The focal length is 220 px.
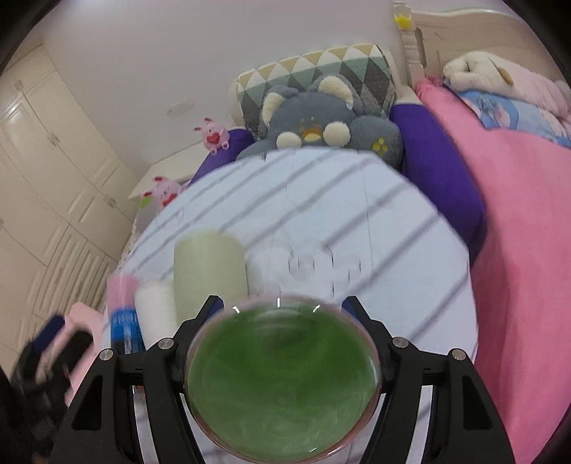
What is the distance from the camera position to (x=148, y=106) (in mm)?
1052

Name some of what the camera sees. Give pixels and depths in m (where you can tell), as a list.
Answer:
- striped table (357, 221): 0.225 m
- clear cup (281, 389)

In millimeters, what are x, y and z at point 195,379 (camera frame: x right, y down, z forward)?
(-30, 48, 63)

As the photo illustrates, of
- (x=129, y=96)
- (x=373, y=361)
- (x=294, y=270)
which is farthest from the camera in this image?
(x=129, y=96)

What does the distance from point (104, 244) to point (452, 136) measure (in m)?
2.246

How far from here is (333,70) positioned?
0.627 m

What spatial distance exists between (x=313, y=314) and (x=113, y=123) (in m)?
1.994

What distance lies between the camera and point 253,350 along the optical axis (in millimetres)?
71

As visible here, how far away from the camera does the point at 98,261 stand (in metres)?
1.361

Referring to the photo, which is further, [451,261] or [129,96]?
[129,96]

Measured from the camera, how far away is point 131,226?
168.0 centimetres

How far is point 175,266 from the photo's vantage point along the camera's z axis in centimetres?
19.9

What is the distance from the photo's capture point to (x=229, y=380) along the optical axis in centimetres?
6.5

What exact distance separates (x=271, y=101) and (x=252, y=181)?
1.904 ft

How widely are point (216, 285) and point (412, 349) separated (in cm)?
15.1

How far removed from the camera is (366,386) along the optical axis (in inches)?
2.39

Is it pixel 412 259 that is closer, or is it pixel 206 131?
pixel 412 259

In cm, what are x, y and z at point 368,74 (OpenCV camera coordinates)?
(32.2, -63.4, 59.0)
